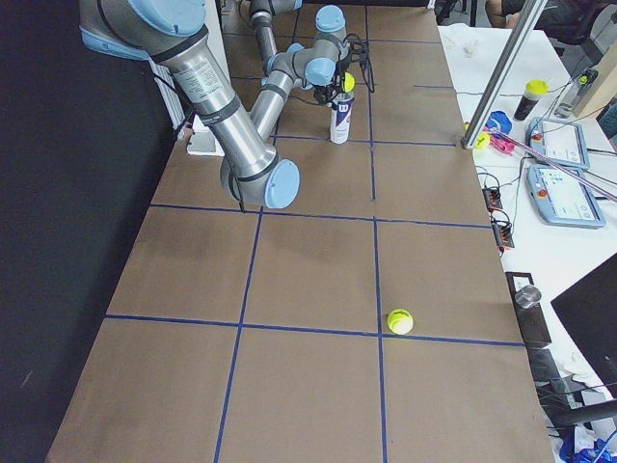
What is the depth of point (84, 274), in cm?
107.2
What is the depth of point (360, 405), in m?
0.907
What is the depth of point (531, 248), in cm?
129.7
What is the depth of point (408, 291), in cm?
108.5
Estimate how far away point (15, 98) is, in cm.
75.0
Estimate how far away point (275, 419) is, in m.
0.889
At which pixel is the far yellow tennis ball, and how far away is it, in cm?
(400, 321), 97.1 cm
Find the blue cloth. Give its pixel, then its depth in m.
(498, 120), 1.686 m
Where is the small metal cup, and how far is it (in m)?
(526, 296), 1.085 m
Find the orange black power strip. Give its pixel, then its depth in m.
(503, 235), 1.280 m
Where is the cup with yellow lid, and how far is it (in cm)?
(534, 89), 155.7 cm
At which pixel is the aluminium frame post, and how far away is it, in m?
(528, 16), 1.015 m
